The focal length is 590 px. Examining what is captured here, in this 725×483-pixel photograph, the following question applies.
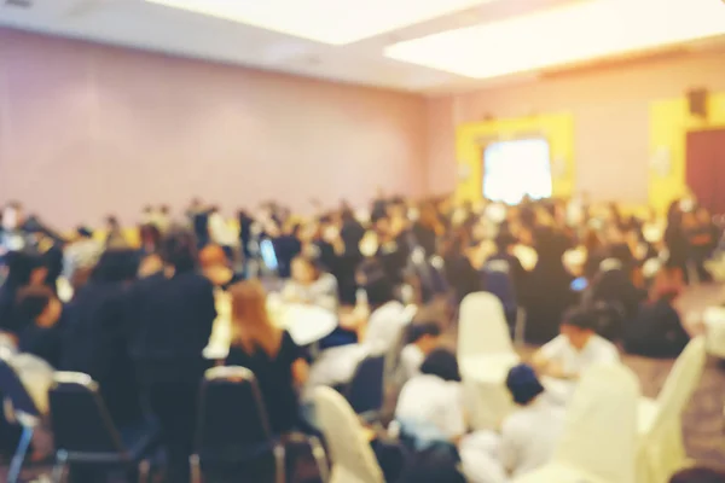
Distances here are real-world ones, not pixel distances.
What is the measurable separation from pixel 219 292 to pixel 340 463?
2.43 metres

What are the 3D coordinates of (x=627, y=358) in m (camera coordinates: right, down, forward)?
(2.46, 1.08, 5.45)

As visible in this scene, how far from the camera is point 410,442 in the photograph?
236 centimetres

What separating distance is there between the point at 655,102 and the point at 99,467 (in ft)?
37.7

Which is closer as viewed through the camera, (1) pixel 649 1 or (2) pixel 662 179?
(1) pixel 649 1

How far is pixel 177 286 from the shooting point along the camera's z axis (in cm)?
287

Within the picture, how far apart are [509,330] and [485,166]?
8.75 metres

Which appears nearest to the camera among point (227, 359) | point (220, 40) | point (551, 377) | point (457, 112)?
point (227, 359)

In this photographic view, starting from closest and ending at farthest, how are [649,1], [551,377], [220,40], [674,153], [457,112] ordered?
[551,377] → [649,1] → [220,40] → [674,153] → [457,112]

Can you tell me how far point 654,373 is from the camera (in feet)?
16.3

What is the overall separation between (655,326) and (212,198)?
26.6 feet

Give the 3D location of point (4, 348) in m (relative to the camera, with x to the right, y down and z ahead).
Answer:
(-1.80, 0.54, 2.96)

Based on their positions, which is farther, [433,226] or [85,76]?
[85,76]

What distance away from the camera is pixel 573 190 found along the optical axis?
12.6 meters

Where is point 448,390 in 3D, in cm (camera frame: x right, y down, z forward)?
(40, 68, 269)

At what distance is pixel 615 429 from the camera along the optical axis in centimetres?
219

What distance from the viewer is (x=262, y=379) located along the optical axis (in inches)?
107

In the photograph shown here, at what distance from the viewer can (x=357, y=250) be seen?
21.0ft

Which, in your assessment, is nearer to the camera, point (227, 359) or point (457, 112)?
point (227, 359)

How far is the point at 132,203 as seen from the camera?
1000 centimetres

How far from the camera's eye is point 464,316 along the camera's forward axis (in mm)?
3920

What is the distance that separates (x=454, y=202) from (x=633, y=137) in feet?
14.5

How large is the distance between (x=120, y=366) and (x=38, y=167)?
7384 millimetres
